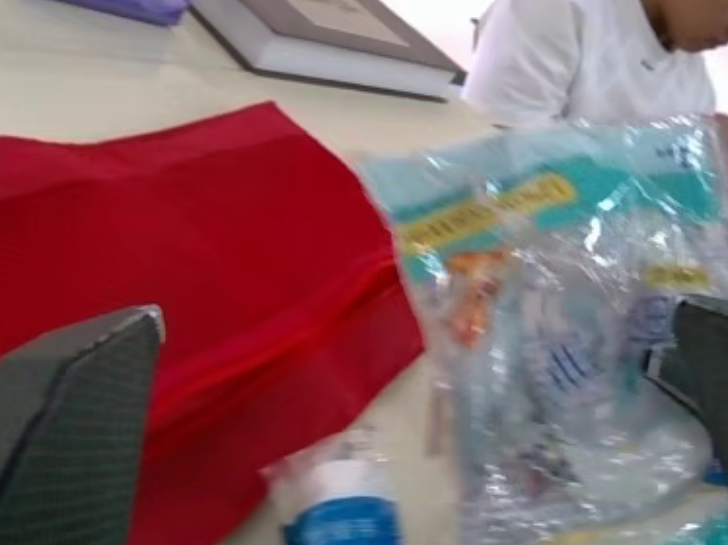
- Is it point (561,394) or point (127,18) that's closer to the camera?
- Point (561,394), by the look of it.
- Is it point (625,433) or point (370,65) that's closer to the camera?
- Point (625,433), by the look of it.
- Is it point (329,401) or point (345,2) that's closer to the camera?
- Point (329,401), by the look of it.
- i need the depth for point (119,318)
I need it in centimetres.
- That's 9.3cm.
